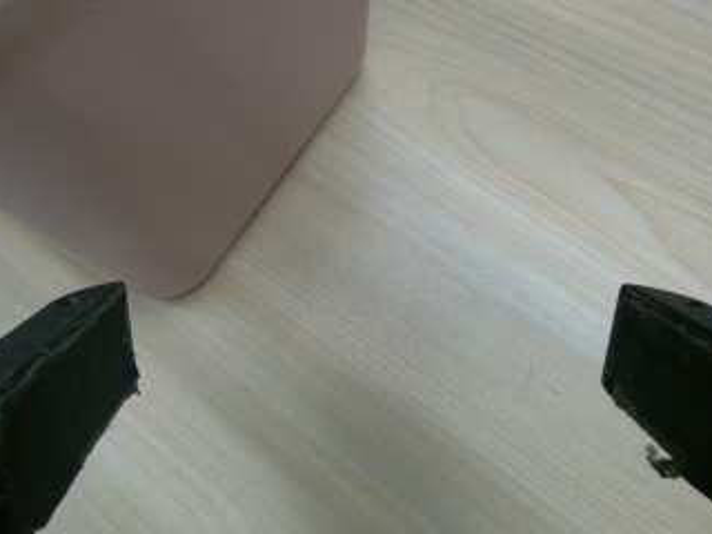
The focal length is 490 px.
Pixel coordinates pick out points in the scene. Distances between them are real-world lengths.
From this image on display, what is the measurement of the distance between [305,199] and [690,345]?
0.146m

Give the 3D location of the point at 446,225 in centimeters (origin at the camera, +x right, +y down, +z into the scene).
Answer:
(3.5, -1.6, 19.1)

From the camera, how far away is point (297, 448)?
0.531 ft

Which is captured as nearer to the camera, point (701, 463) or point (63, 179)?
point (701, 463)

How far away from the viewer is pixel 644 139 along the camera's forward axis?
20.7cm

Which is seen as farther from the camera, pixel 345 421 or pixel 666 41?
pixel 666 41

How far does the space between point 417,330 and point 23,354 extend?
0.134 meters

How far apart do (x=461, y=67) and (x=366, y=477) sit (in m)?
0.175

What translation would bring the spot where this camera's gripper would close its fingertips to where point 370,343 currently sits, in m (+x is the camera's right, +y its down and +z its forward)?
(0.004, 0.021, 0.062)

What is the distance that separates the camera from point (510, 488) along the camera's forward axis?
159 millimetres

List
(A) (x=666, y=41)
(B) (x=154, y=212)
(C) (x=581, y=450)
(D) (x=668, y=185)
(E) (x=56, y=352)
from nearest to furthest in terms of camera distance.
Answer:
(E) (x=56, y=352)
(B) (x=154, y=212)
(C) (x=581, y=450)
(D) (x=668, y=185)
(A) (x=666, y=41)

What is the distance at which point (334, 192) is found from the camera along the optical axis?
7.71 inches

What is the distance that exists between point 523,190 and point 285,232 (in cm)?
9.6

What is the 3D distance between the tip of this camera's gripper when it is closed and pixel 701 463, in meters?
0.067

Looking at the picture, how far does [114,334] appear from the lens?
0.259 feet

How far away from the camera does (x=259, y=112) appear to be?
15.8 centimetres

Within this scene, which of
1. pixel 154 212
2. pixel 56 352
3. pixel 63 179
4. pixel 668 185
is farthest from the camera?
pixel 668 185

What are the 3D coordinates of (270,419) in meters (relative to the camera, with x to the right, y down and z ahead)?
(-0.030, 0.052, 0.165)

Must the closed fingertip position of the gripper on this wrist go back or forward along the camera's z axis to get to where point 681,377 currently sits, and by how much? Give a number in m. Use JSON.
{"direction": "back", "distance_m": 0.040}

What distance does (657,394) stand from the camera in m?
0.078

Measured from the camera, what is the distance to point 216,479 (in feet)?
0.517

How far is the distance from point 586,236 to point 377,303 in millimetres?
85

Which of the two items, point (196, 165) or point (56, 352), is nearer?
point (56, 352)

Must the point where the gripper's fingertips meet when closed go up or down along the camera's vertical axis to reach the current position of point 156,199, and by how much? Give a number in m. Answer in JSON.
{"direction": "up", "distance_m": 0.026}

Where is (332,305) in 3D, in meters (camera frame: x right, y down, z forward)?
(-0.009, 0.014, 0.179)

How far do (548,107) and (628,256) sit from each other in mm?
72

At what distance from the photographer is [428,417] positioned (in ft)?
0.546
